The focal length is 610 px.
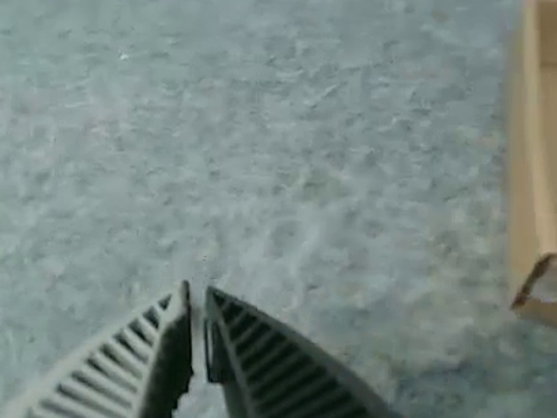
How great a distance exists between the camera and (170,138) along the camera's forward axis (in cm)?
27.9

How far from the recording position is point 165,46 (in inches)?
12.57

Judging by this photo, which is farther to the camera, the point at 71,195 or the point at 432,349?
the point at 71,195

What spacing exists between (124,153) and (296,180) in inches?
3.11

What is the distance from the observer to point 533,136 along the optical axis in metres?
0.226

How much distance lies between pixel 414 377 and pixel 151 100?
0.574ft

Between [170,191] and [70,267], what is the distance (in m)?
0.052

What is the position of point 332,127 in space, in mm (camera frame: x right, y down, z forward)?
(25, -37, 280)

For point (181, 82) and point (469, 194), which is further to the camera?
point (181, 82)

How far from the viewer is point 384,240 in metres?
0.242

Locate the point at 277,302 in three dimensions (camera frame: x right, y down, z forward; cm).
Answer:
(-0.1, 3.4, 22.6)

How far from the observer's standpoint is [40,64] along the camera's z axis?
31.3 centimetres

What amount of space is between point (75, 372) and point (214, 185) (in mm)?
170

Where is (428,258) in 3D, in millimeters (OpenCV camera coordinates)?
(57, 19, 236)

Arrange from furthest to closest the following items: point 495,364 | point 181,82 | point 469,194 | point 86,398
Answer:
point 181,82
point 469,194
point 495,364
point 86,398

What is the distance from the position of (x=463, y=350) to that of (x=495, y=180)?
0.079 m

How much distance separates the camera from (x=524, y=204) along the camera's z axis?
0.222 m

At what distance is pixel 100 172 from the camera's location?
0.267 m

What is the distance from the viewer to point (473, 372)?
209mm

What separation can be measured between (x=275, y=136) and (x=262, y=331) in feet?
0.583

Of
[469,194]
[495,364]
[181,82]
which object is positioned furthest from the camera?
[181,82]

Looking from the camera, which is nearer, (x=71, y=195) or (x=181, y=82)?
(x=71, y=195)

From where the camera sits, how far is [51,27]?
13.09 inches
